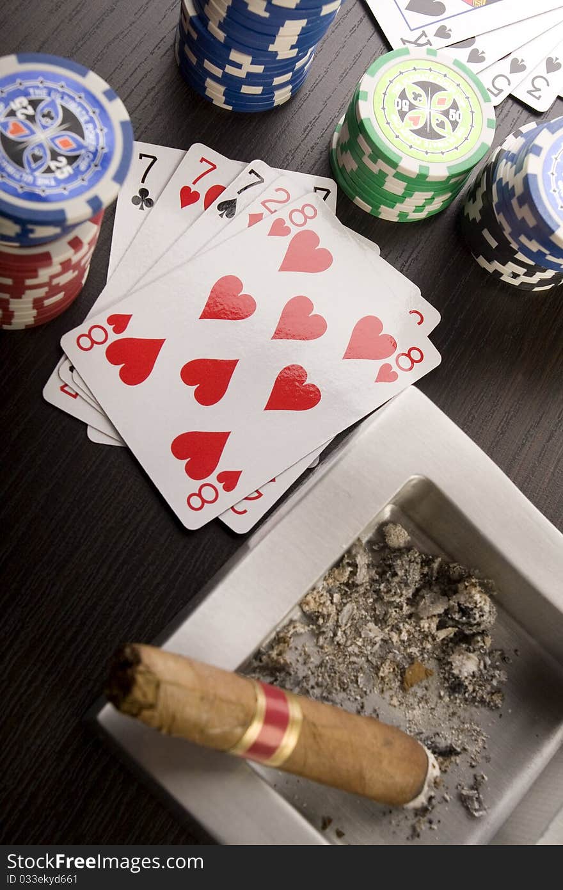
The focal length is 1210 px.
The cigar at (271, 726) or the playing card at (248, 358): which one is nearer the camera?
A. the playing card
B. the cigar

B

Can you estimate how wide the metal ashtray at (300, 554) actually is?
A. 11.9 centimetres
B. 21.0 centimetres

A

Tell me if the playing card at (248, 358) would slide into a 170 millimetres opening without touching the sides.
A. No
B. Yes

B

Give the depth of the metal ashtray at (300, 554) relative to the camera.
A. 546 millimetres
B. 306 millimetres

B

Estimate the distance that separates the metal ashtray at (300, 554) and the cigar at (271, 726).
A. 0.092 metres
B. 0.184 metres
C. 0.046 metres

C

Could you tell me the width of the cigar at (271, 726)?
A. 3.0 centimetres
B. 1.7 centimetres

B

